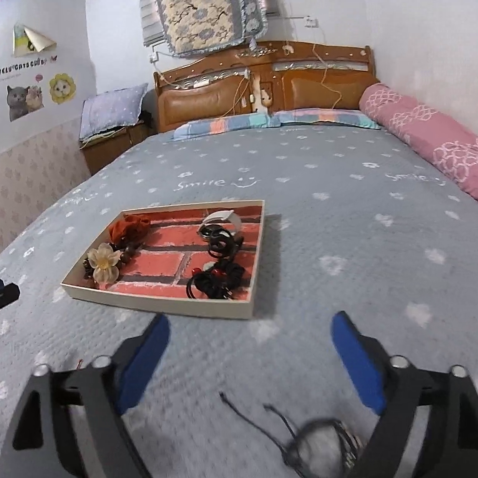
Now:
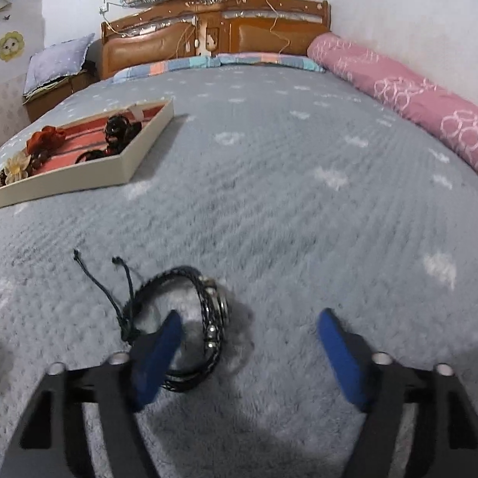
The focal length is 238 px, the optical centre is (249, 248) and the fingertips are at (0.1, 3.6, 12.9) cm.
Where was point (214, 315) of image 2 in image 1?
[351, 447]
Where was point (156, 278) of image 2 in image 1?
[307, 423]
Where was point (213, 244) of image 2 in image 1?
[343, 395]
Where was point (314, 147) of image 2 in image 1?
[405, 275]
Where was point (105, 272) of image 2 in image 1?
[257, 415]
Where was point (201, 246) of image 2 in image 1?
[335, 397]
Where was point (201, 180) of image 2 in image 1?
[324, 328]
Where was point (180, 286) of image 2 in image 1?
[323, 427]
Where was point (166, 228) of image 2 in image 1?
[305, 380]
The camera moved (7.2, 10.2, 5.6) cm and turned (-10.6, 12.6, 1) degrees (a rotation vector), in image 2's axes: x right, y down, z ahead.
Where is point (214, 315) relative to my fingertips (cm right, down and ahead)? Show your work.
In image 1: (351, 447)
Lens distortion: too large to triangulate
Depth by eye ≈ 11.1 cm
Right of the camera ≈ -1.7 cm
Down from the camera ≈ 3.3 cm
From the fingertips = (right, down, depth) - fingertips = (-1.7, 3.3, 11.1) - (0.1, 3.6, 12.9) = (-1.8, -0.3, -1.8) cm
If I closed now, would that point be between the fingertips? yes
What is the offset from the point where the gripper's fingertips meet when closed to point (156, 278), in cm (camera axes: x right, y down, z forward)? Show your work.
In image 1: (307, 423)
Lens distortion: too large to triangulate
Depth by eye ≈ 13.6 cm
Right of the camera ≈ -5.7 cm
Down from the camera ≈ 1.8 cm
From the fingertips = (right, down, depth) - fingertips = (-5.7, 1.8, 13.6) - (0.1, 3.6, 12.9) = (-5.8, -1.8, 0.7) cm
If I closed now, would that point be between the fingertips? no
